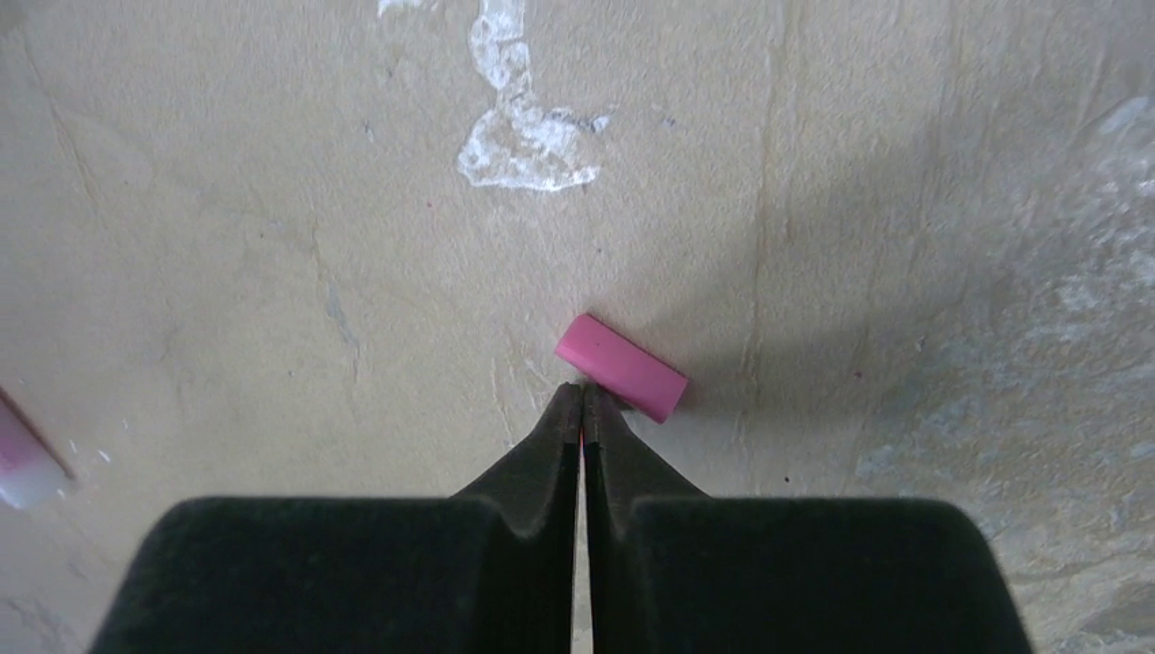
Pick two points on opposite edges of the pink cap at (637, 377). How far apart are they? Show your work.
Actual size: about 3.2 cm
Edge pixels: (565, 331), (678, 404)
Size in the image = sqrt((678 - 565)^2 + (404 - 331)^2) = 135 px
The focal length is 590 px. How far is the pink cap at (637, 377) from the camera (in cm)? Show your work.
Depth = focal length * actual size / size in the image = 590 * 3.2 / 135 = 14.0 cm
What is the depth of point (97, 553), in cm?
32.8
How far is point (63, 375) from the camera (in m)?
0.246
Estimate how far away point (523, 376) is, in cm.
15.7
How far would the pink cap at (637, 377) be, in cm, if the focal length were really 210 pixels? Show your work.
Depth = focal length * actual size / size in the image = 210 * 3.2 / 135 = 5.0 cm
